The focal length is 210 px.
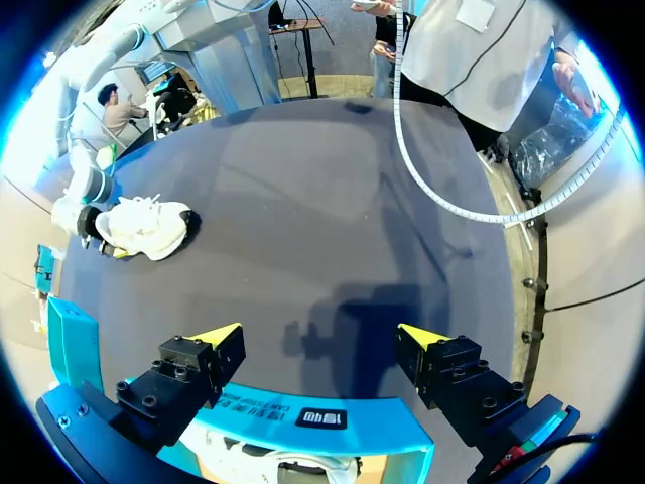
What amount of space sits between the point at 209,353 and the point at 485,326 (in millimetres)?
379

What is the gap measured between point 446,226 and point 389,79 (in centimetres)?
168.5

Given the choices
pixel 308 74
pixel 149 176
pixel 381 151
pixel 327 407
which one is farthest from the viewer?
pixel 308 74

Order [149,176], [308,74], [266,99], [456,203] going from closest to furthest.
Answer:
[456,203], [149,176], [266,99], [308,74]

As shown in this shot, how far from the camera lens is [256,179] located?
390 mm

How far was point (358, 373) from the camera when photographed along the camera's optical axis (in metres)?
0.26

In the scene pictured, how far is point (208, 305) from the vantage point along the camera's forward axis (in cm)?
31.8

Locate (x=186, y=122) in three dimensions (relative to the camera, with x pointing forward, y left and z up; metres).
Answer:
(1.681, 1.453, 1.347)

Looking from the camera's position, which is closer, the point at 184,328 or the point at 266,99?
the point at 184,328

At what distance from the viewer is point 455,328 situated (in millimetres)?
266

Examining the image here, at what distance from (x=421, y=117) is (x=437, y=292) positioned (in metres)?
0.42

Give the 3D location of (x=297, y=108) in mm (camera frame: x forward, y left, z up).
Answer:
(457, 59, 351)

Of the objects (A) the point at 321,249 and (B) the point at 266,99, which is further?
(B) the point at 266,99

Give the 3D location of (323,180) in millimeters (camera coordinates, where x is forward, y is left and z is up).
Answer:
(372, -4, 118)

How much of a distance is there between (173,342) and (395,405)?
27.9cm

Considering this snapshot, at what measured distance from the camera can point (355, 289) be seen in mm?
305

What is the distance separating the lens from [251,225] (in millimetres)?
357

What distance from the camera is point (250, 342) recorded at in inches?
11.52

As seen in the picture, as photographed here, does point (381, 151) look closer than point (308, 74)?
Yes

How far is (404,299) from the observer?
0.29 m

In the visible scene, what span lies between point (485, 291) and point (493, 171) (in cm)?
162.0

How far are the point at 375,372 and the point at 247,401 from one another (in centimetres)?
18.3

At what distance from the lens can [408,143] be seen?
386 mm
